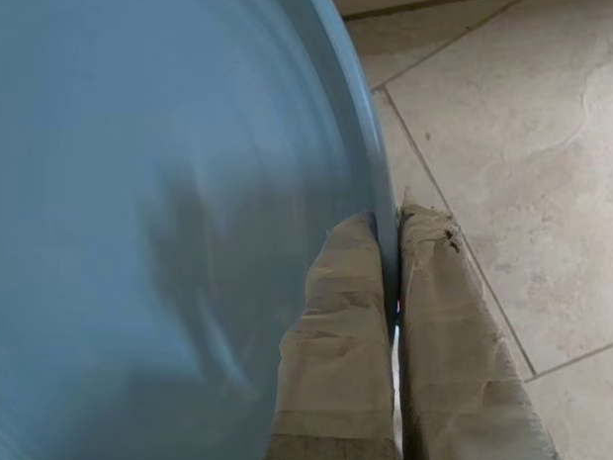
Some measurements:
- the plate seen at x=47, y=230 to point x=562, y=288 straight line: 0.521 m.
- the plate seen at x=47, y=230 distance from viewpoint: 0.193 m.
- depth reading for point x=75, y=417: 0.197 m.
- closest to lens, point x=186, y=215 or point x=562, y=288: Point x=186, y=215.
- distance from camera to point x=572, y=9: 0.582 m.
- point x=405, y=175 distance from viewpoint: 0.643 m.
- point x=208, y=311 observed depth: 0.177 m.
